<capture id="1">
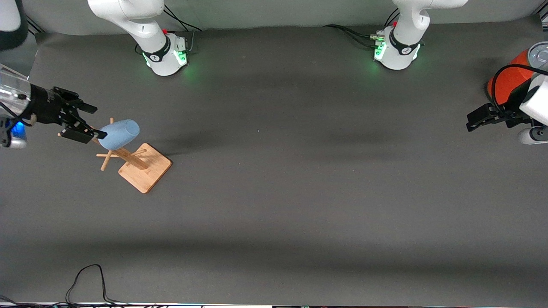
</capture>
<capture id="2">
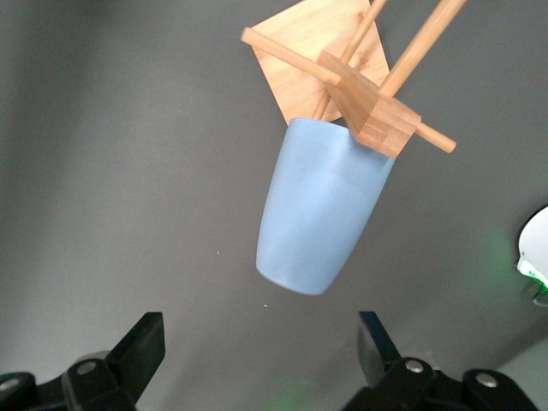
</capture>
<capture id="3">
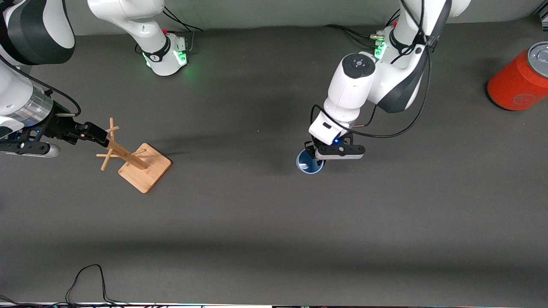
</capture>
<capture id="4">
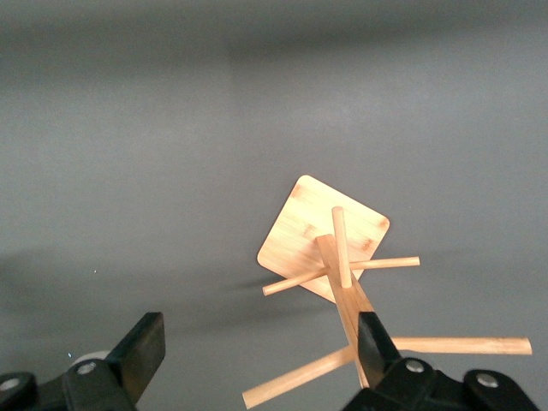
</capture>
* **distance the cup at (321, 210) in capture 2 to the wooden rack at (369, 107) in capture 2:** 2.7 in
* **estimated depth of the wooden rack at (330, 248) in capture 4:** 17.3 in
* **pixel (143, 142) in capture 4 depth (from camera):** 20.6 in
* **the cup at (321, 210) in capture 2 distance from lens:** 8.3 in
